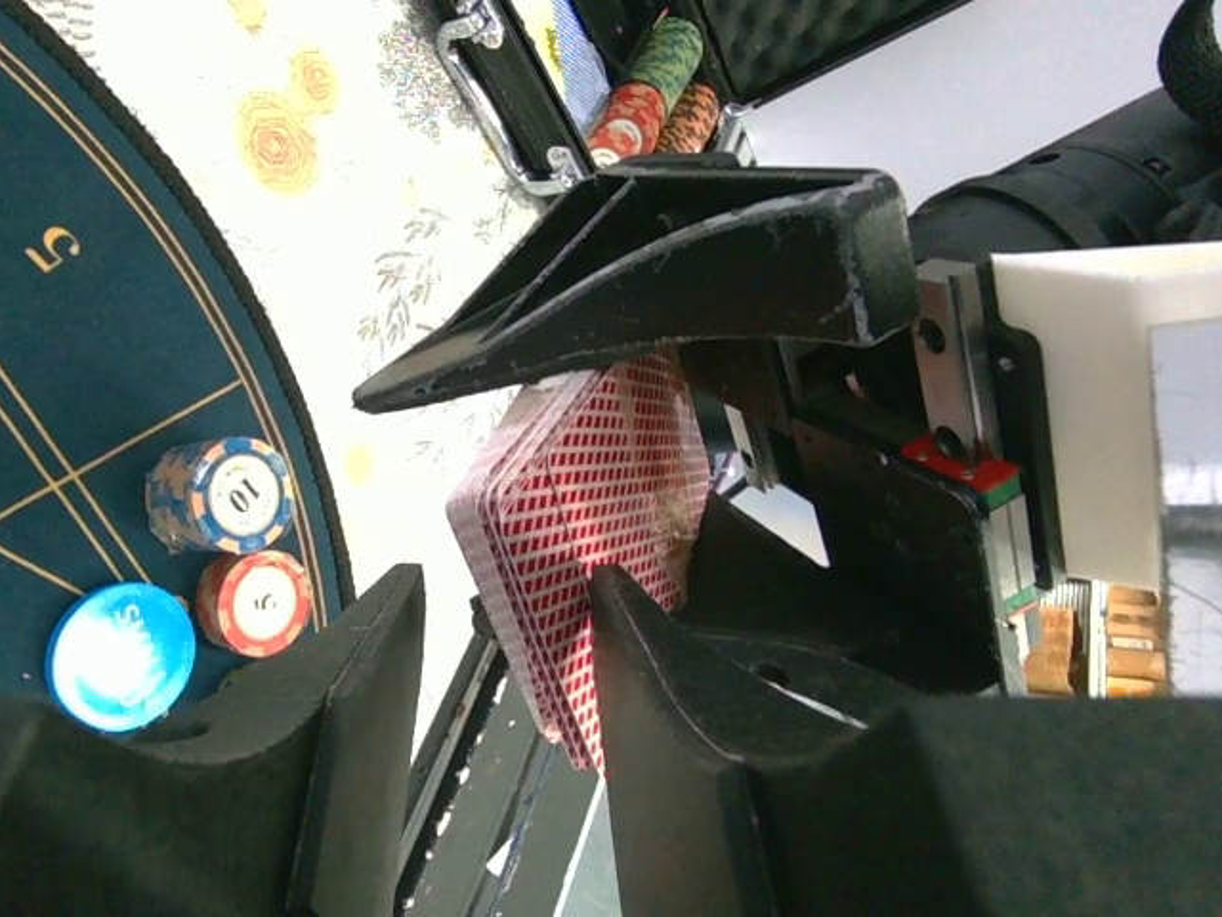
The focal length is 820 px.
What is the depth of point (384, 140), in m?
0.395
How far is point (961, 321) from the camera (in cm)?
12.5
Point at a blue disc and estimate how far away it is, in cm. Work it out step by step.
Pixel: (121, 654)
Edges: (60, 624), (183, 686)
Apparent size = √((183 - 60)² + (686 - 624)²) = 138 px
Physical size ≈ 4.8 cm
Distance = focal length × physical size / apparent size = 820 × 4.8 / 138 = 28.5 cm
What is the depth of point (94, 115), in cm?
28.1
